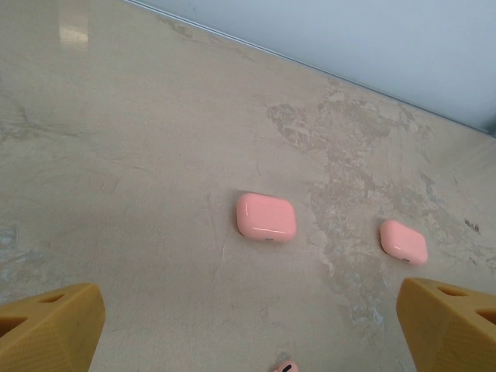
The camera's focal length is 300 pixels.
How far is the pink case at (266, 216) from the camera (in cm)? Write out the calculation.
Real span ≈ 4.3 cm
Opposite edges: (264, 240), (268, 196)
Span in pixels = √((268 - 264)² + (240 - 196)²) = 44 px
Distance = focal length × real span / span in pixels = 300 × 4.3 / 44 = 29.3 cm
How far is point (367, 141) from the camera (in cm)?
46.9
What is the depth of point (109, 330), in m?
0.199
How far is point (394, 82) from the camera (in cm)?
68.0
